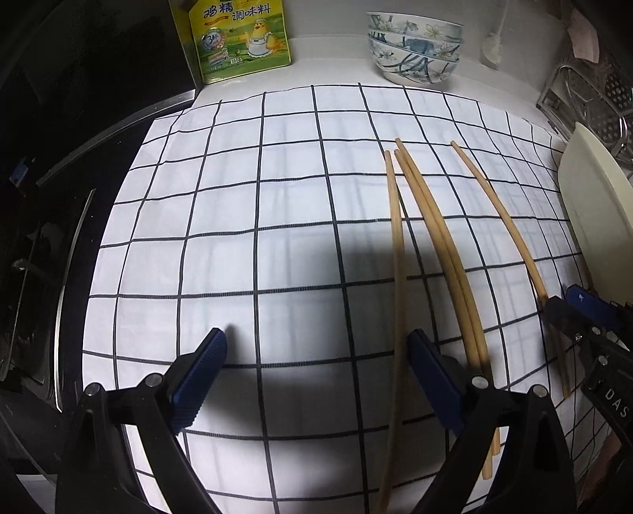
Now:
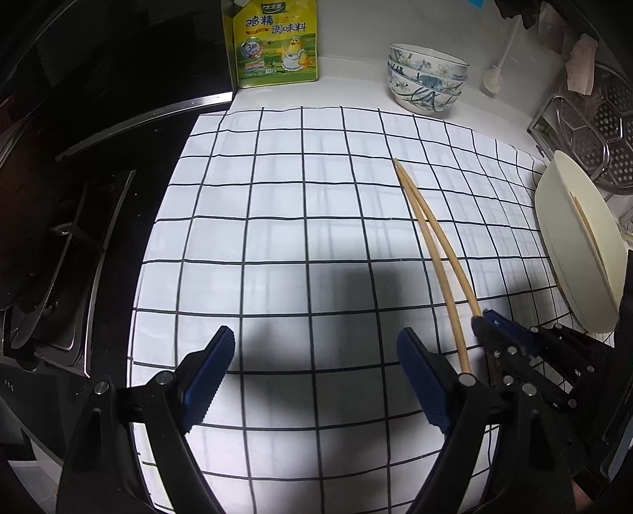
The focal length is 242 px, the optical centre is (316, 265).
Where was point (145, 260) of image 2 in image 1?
[90, 295]
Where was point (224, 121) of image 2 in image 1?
[177, 122]
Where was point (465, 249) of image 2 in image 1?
[482, 253]
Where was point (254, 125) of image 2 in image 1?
[208, 121]
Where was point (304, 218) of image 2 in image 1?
[254, 230]
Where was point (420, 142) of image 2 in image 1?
[415, 117]
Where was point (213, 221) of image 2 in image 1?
[150, 244]
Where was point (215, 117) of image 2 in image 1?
[169, 119]
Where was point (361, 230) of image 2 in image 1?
[332, 240]
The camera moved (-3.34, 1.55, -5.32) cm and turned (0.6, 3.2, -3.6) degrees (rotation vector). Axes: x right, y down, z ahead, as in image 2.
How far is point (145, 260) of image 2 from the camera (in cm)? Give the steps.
Match in image 1: (90, 295)
Lens distortion: too large to triangulate
Depth by eye ≈ 15.9 cm
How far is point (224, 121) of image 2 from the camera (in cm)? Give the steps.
Match in image 1: (177, 122)
Lens distortion: too large to triangulate
Depth by eye ≈ 22.5 cm
